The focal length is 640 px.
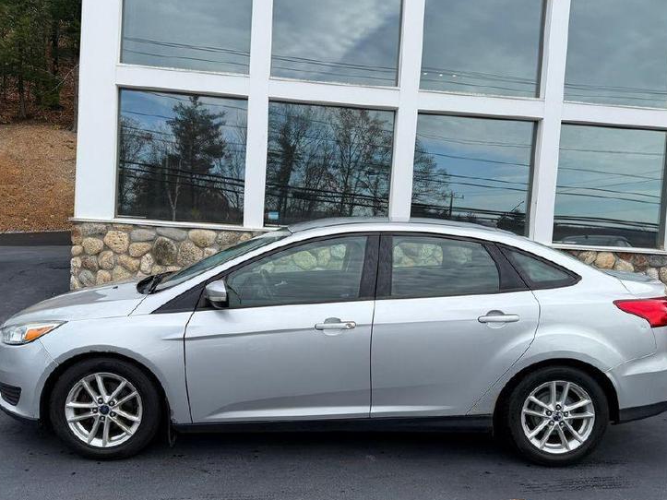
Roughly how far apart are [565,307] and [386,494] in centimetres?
165

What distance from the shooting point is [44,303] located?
4429 millimetres

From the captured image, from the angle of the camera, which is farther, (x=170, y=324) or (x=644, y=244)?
(x=644, y=244)

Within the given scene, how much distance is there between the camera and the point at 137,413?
4034 mm

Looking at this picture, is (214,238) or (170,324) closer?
(170,324)

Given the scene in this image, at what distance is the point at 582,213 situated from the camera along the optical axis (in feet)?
30.8

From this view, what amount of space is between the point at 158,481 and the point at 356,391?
1.31 meters

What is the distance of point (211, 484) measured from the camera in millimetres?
3795

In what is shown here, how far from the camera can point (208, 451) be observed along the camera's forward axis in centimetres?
429

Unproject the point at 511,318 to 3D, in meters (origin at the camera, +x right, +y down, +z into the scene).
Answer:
(1.14, 0.44, 4.13)

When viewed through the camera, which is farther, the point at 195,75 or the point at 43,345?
the point at 195,75

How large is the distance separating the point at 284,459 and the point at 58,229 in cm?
1638

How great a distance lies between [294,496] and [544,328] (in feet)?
6.16

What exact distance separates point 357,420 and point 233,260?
1298 mm

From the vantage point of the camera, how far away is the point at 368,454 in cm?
437

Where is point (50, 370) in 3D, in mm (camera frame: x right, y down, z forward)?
(-1752, 745, 3948)

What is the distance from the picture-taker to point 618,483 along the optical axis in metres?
4.04

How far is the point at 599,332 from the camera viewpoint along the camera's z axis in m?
4.17

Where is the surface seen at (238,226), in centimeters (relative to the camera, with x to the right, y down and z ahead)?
(-129, -32, 874)

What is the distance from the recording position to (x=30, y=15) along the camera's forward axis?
26619 mm

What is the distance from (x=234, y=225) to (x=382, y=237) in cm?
476
